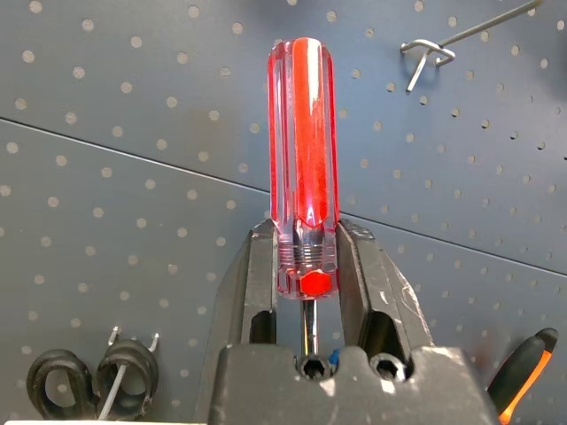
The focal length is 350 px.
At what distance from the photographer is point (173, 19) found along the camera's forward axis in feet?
0.622

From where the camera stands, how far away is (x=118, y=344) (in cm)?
20.2

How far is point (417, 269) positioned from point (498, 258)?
2.62 inches

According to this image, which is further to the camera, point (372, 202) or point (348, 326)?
point (372, 202)

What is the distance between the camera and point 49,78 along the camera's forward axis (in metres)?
0.182

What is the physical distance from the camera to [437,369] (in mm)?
60

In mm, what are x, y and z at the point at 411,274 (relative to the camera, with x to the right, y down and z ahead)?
(94, 44, 249)

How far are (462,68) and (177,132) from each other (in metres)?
0.184

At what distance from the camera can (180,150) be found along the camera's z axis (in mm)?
203

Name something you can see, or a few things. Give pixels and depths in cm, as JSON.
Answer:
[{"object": "red-handled screwdriver", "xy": [303, 159], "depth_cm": 11.5}]

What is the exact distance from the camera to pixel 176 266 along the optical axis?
218 mm

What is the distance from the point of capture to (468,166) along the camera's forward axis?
24.0cm

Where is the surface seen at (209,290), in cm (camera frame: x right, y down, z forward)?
(-4.6, 5.1, 22.5)

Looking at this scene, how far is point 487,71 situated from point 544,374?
261mm

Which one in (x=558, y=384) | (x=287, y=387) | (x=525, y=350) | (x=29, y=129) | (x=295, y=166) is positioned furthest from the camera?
(x=558, y=384)

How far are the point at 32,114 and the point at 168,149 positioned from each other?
0.232 feet

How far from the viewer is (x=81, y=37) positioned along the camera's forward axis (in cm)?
18.3

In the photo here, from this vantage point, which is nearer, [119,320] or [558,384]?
[119,320]
